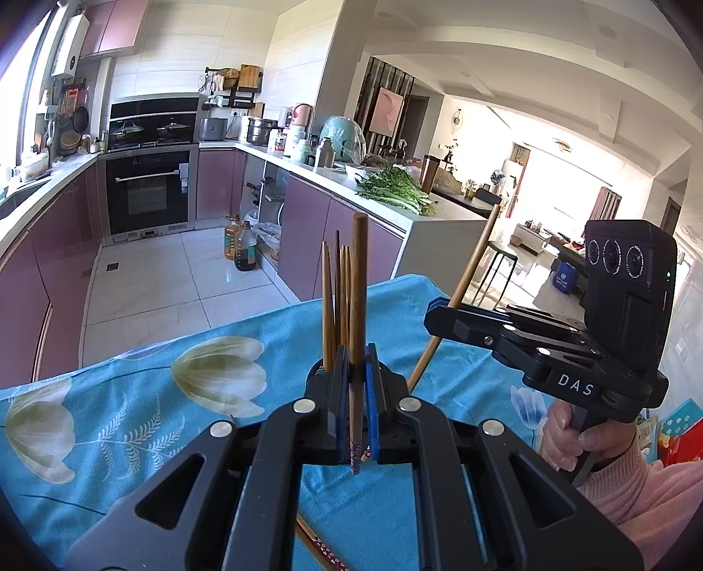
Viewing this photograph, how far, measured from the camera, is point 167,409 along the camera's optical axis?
0.235m

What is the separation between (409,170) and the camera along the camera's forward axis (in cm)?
121.9

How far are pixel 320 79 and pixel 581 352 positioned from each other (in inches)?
78.60

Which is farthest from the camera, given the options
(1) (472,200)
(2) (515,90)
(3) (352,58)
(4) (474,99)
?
(4) (474,99)

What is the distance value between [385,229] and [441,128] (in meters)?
4.244

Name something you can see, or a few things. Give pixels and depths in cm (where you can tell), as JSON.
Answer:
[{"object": "blue floral cloth", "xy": [132, 417]}, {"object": "loose chopstick", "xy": [321, 549]}, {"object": "oven", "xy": [150, 189], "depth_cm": 163.7}, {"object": "wooden chopstick", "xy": [359, 281], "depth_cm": 10.4}]

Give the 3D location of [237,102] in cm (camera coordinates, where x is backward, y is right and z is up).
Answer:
(-209.4, -117.6, 182.4)

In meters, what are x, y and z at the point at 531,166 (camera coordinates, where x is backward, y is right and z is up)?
(-4.619, 3.909, 2.585)

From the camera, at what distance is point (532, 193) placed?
472.9 cm

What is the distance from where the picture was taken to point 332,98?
5.158 feet

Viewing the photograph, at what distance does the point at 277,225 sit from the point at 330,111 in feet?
2.982

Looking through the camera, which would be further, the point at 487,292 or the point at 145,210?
the point at 487,292

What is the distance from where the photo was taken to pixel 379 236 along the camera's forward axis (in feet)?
2.989

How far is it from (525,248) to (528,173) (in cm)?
209.3

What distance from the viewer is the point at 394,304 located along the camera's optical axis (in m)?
0.527

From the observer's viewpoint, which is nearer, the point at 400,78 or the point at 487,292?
the point at 487,292

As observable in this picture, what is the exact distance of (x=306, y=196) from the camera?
1.250m

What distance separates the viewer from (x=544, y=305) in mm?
2692
